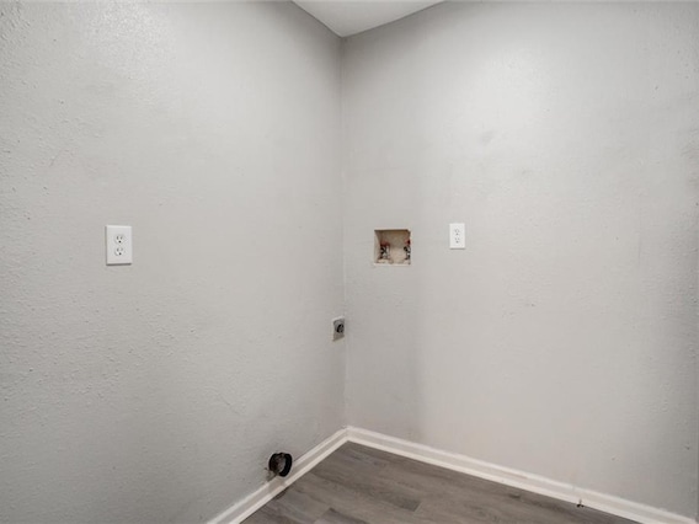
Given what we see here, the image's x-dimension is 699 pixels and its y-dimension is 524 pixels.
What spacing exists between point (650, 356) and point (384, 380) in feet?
3.80

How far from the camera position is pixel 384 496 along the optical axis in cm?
157

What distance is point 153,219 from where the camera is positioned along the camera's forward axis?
1190mm

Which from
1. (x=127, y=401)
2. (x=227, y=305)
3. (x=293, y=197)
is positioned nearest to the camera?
(x=127, y=401)

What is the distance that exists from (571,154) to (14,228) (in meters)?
1.86

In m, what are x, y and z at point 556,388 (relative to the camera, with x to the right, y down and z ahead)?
(0.89, 0.54, 1.54)

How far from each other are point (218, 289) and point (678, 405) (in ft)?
5.83

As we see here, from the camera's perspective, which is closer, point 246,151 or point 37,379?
point 37,379

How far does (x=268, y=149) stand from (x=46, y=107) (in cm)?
78

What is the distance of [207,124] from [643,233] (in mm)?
1691

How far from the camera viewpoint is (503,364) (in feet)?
5.39

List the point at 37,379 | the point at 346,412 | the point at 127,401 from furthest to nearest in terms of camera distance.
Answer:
the point at 346,412 → the point at 127,401 → the point at 37,379

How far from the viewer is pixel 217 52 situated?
4.54ft

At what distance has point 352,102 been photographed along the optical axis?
2012 millimetres

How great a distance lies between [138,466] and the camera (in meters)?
1.17

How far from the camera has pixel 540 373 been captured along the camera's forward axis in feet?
5.14

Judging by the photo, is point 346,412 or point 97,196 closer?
point 97,196

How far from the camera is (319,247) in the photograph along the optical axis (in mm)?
1887

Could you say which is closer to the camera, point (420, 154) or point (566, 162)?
point (566, 162)

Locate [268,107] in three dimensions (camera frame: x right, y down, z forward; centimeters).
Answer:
(-35, -68, 159)

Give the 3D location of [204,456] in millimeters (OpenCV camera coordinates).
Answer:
(-535, 722, 1353)

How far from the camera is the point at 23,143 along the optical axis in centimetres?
92

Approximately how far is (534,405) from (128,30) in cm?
206
